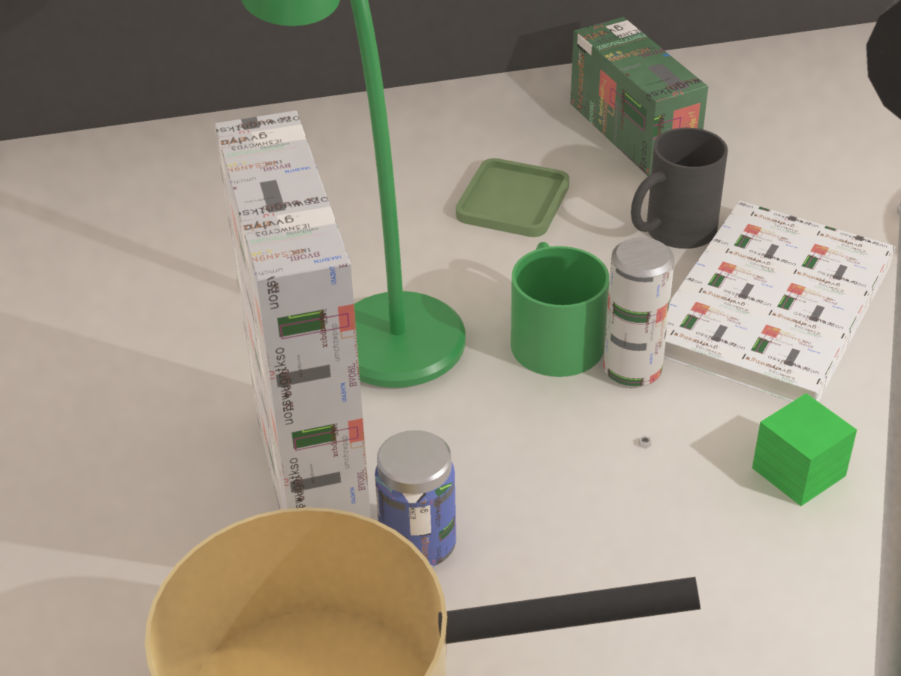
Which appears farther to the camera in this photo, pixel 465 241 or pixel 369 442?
pixel 465 241

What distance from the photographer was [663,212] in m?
1.42

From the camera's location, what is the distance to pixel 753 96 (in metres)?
1.65

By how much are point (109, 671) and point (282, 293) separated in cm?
33.8

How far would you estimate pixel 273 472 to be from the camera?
1.16m

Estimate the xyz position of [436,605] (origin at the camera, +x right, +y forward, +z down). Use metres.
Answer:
(-0.010, 0.987, 0.183)

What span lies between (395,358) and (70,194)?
1.491ft

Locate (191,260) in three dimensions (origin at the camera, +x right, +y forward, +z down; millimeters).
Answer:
(-259, 1435, -78)

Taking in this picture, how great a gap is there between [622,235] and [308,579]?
0.55m

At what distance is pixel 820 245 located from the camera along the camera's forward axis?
1.40m

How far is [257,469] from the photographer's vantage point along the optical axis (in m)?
1.22

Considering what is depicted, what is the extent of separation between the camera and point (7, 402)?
1284mm

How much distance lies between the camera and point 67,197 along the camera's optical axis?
1520mm

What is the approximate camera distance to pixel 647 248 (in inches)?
48.03

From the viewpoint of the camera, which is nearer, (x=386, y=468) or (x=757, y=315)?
(x=386, y=468)

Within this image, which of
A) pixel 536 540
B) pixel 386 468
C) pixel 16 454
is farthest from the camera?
pixel 16 454

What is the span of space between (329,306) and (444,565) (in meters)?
0.28
